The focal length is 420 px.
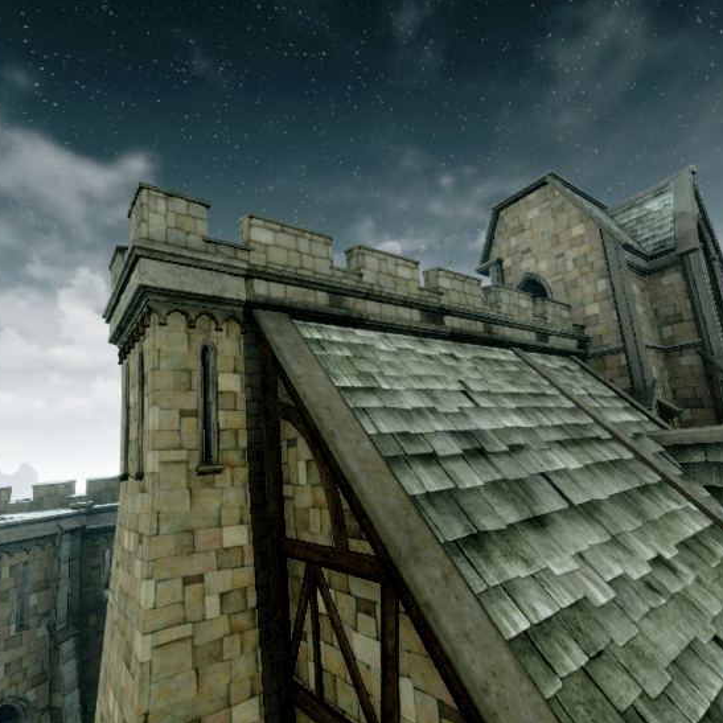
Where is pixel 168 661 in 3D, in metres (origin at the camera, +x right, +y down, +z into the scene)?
(-3.11, 4.83, 6.62)

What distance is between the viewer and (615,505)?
8.74 m

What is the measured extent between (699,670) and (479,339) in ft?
30.8

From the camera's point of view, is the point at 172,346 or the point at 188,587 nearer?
the point at 188,587

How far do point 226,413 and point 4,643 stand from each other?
16.5 metres

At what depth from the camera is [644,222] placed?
20159mm

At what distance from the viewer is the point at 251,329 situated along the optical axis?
29.7 feet

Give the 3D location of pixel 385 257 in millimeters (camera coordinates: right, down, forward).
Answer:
(645, -2860, 11748)

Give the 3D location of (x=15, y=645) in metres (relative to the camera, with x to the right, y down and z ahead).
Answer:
(-13.48, 11.06, 16.03)

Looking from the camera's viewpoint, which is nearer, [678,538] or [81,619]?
[678,538]

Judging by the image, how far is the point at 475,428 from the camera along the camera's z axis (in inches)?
354

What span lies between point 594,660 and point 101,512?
22.1 meters

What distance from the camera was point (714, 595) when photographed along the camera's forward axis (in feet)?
24.6

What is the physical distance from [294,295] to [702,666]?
9454 millimetres

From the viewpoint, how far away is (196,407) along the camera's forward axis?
26.3 feet

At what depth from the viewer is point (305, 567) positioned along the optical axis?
718 centimetres

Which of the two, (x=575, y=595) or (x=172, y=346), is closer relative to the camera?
(x=575, y=595)

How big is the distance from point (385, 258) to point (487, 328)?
4.46m

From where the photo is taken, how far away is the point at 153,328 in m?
7.89

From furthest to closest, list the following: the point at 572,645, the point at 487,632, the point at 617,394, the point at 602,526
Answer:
the point at 617,394
the point at 602,526
the point at 572,645
the point at 487,632

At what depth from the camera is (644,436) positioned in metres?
13.1

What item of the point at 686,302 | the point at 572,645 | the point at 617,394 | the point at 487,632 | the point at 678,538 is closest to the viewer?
the point at 487,632

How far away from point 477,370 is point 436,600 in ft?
25.8
